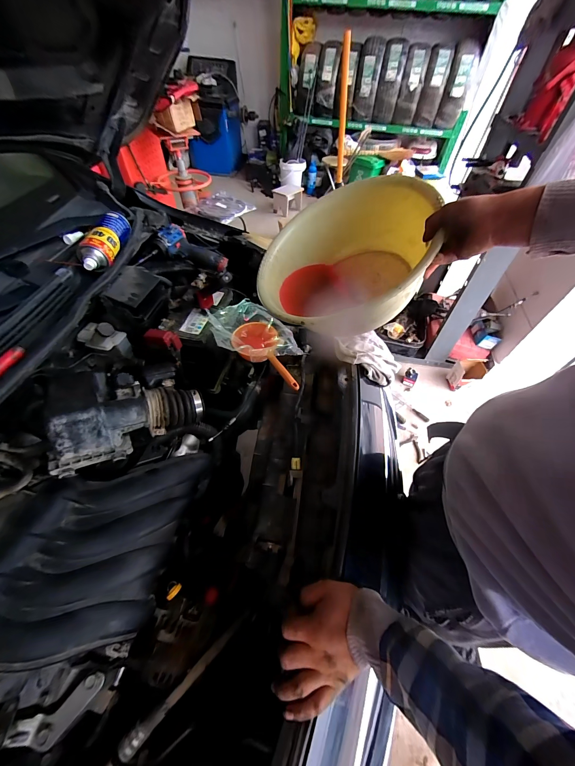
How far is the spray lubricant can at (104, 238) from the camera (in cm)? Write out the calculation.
Endpoints: (121, 214), (85, 270)
Actual size ≈ 15.4 cm
Size in pixels = √((121 − 85)² + (270 − 214)²) = 67 px
Focal length ≈ 280 px
Depth = focal length × actual size / size in pixels = 280 × 15.4 / 67 = 64.4 cm
